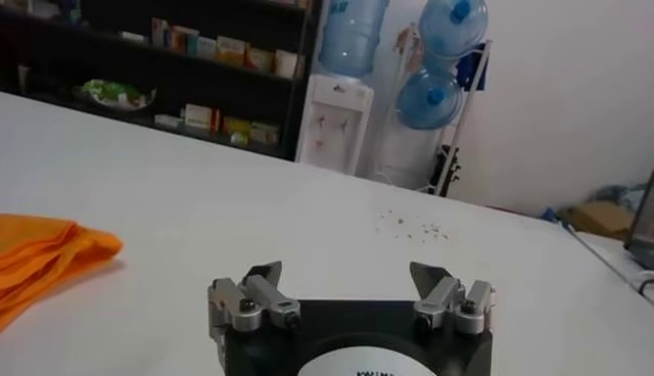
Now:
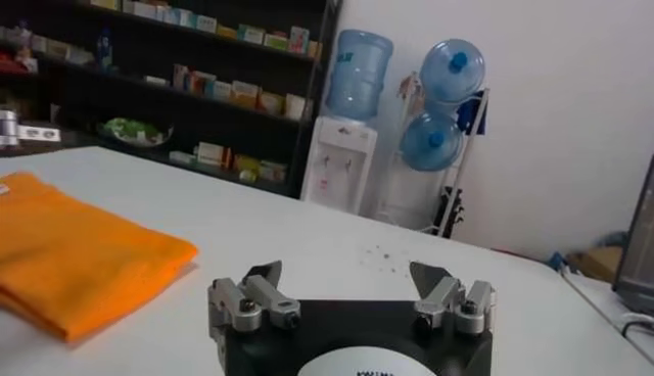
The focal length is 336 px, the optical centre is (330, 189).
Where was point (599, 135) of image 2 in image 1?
[599, 89]
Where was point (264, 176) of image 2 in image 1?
[256, 138]
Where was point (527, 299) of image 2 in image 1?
[545, 261]
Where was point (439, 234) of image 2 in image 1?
[436, 193]
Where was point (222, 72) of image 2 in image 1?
[205, 26]
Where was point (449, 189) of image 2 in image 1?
[446, 148]
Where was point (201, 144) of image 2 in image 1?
[188, 106]
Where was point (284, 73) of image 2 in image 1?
[272, 26]
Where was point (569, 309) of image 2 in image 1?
[586, 269]
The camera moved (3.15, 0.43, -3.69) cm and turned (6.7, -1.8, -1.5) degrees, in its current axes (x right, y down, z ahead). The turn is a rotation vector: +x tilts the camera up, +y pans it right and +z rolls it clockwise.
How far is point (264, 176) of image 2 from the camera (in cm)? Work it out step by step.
In image 1: (256, 138)
Lens distortion: small
Corrected for the turn = (256, 138) rotated by (-6.7, 1.8, 1.5) degrees = (269, 176)
Parallax in x = 269 - 264 = 5 px, too small to triangulate
Depth ≈ 193.1 cm
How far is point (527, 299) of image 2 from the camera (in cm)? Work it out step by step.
In image 1: (545, 261)
Lens distortion: small
Corrected for the turn = (545, 261) rotated by (-6.7, 1.8, 1.5) degrees = (565, 312)
Parallax in x = 565 - 527 = 38 px
Pixels from centre = 565 - 330 = 235 px
Depth = (focal length · move right - pixels from centre · move ahead) / parallax = (336 · 3.15 - 235 · (-3.69)) / 38 = (1058.4 - (-867.15)) / 38 = 1925.55 / 38 = 50.7 cm
